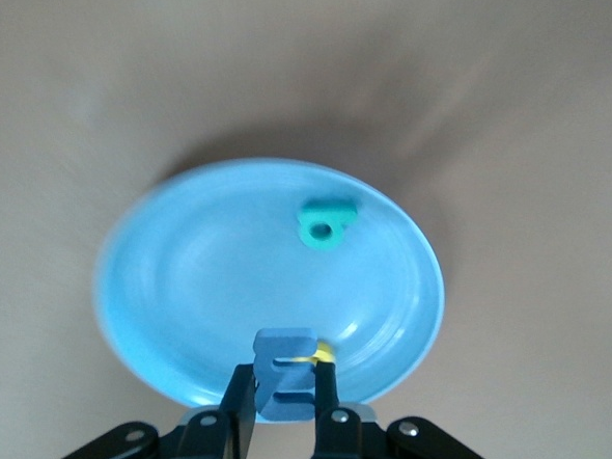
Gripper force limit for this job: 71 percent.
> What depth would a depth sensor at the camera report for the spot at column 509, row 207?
22.7 cm
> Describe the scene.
A light blue round dish sits on a plain greyish-beige surface, with a small teal piece that has a hole in it resting inside. Black gripper fingers reach in from the bottom edge with a wavy-edged blue piece between them. A bit of something yellow shows just behind that piece.
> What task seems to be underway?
Moving small items to or from a dish
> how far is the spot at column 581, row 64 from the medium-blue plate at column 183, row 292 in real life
24.3 cm
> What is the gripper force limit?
71 percent
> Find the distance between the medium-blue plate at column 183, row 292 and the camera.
24.6 cm
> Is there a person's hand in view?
No, no hand is visible.
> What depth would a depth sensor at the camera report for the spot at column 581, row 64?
18.8 cm
